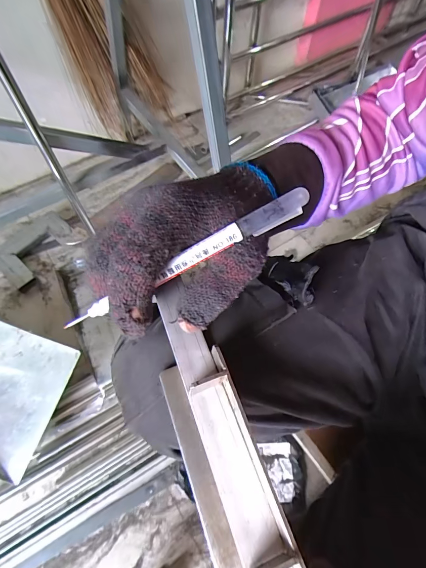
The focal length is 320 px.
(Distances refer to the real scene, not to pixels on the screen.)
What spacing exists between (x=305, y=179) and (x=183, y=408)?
7.74 inches

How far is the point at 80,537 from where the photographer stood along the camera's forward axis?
56.4cm

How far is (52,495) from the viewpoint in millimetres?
588

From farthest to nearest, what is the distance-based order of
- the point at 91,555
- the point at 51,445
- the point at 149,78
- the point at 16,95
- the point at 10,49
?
the point at 149,78
the point at 10,49
the point at 51,445
the point at 91,555
the point at 16,95

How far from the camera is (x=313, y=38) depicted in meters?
1.08

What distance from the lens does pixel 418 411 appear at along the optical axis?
0.29 metres

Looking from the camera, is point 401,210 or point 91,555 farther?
point 91,555

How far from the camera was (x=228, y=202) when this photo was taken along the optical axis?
0.20 metres

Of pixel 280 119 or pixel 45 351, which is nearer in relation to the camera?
pixel 45 351

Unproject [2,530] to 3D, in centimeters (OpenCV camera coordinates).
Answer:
(-37.7, 44.3, 56.8)

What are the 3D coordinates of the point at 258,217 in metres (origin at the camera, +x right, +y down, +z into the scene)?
(0.027, -0.039, 0.187)

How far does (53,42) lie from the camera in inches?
27.85

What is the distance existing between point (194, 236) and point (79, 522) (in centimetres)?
63.9

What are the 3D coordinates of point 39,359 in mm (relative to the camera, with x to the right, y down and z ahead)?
(-346, 150, 633)

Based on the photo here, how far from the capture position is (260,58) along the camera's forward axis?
1.05 metres

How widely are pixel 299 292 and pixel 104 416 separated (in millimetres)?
562

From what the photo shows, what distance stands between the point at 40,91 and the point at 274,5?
2.271ft

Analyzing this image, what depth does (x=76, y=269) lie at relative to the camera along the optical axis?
80.6 centimetres

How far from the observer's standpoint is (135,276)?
168 mm

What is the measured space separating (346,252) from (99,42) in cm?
76.2

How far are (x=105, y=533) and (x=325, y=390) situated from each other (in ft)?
1.79

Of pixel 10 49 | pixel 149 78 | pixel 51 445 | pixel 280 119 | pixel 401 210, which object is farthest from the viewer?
pixel 280 119

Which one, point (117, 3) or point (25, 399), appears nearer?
point (25, 399)
